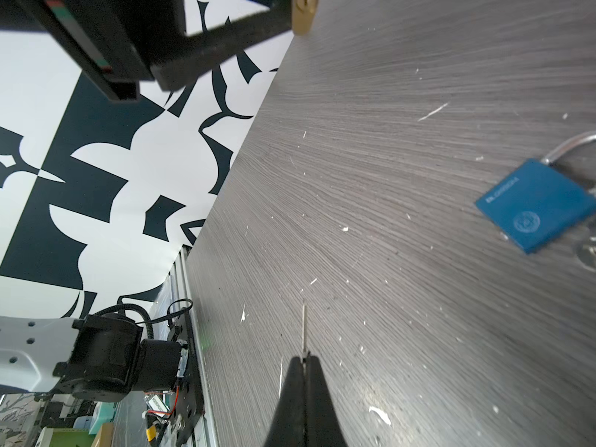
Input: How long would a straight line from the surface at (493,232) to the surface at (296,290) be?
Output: 17.6 cm.
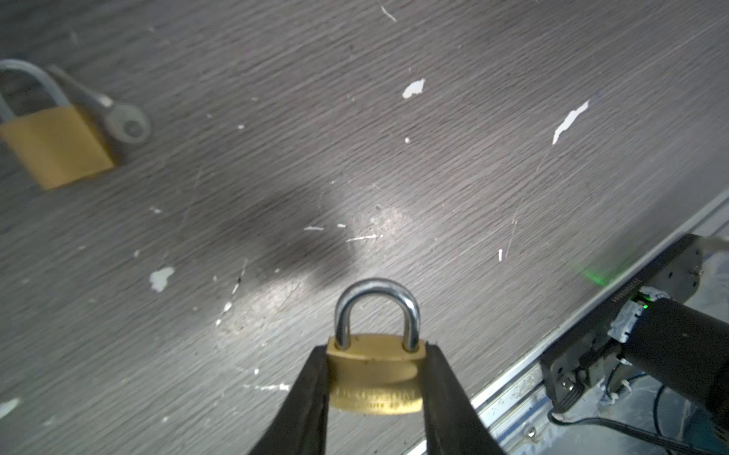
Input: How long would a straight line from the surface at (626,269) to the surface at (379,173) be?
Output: 25.4 cm.
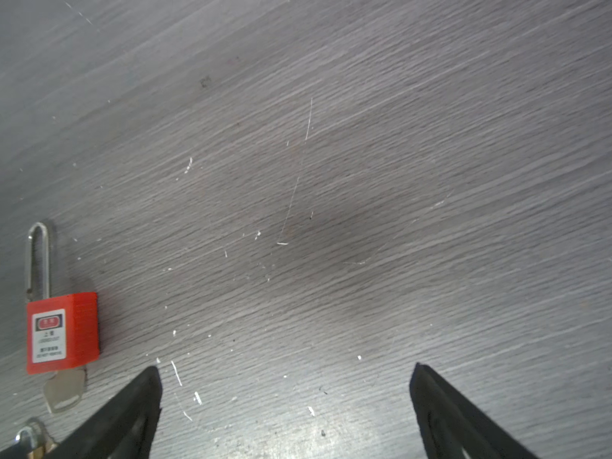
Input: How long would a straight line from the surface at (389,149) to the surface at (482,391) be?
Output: 14.1 cm.
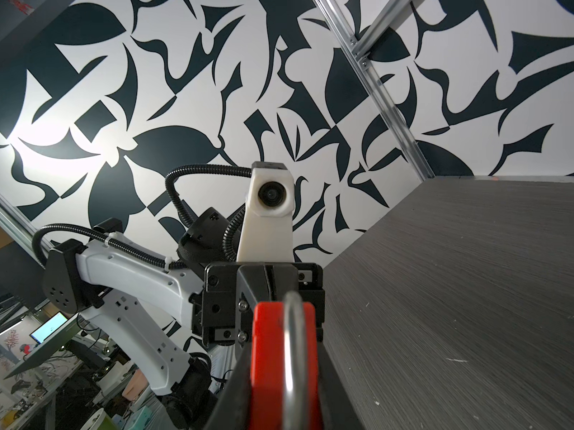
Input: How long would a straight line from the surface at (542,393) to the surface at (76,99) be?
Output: 101.2 cm.
